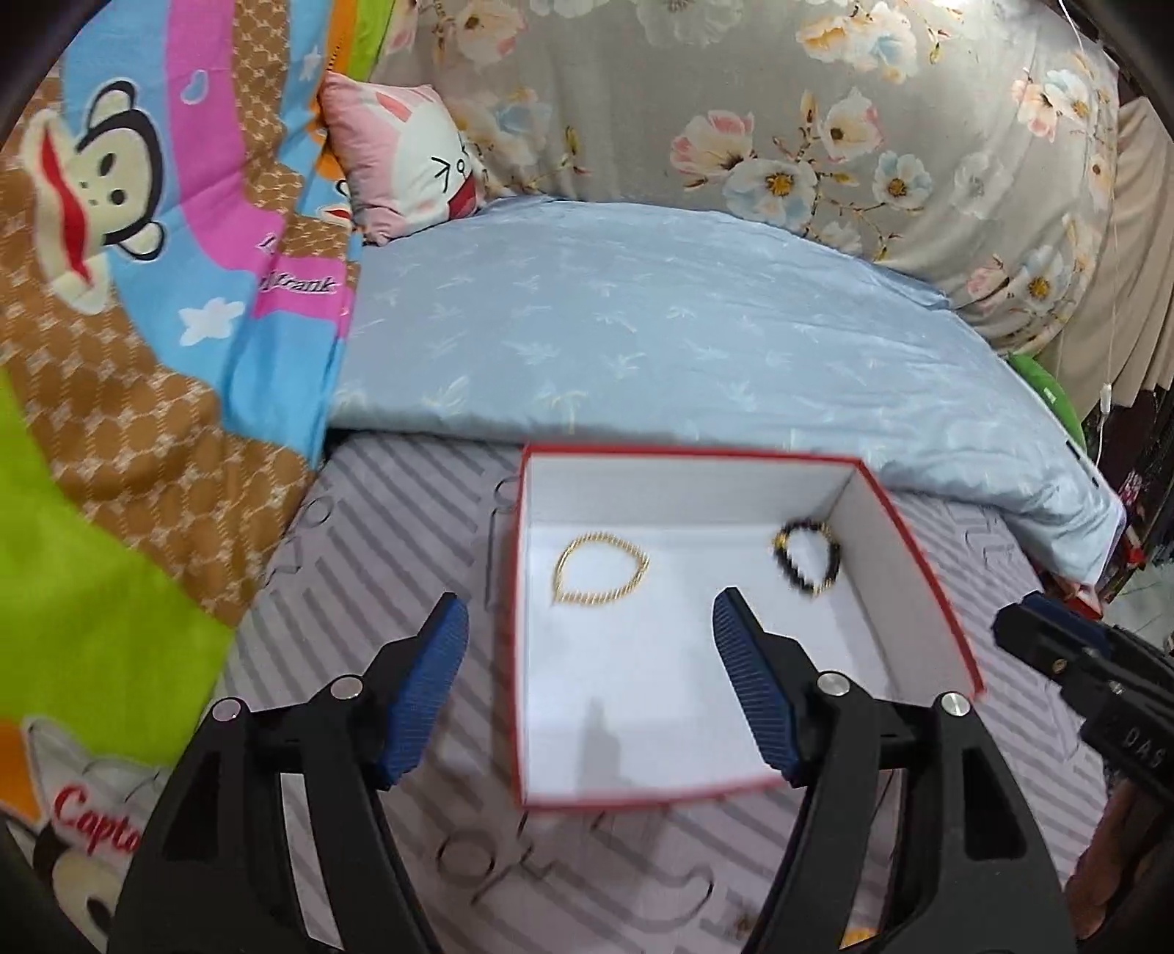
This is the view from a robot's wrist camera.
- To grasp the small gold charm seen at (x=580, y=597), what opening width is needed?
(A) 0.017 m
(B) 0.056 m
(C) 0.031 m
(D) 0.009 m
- B
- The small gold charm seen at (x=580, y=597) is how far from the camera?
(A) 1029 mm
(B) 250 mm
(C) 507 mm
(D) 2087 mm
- B
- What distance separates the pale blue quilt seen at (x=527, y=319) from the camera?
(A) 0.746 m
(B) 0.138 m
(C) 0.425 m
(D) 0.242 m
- C
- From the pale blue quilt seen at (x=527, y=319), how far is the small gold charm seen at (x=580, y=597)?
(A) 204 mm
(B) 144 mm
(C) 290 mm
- C
